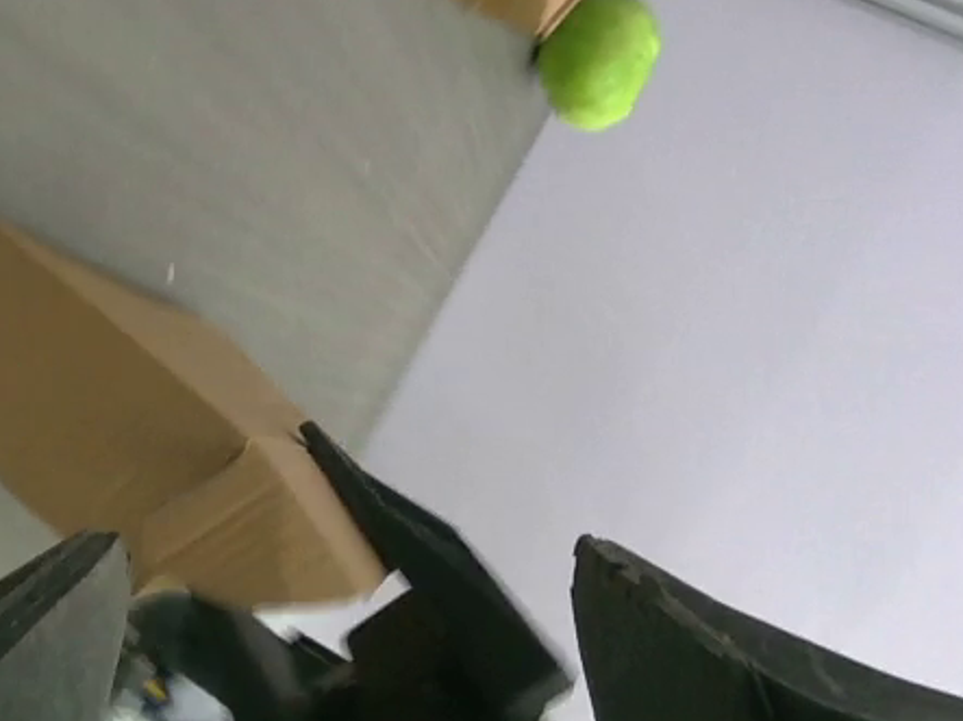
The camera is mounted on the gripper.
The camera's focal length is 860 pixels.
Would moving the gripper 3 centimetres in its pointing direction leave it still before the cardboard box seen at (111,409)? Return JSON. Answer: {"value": true}
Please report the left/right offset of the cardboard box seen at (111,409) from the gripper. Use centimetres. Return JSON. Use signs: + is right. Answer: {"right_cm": -6.1}
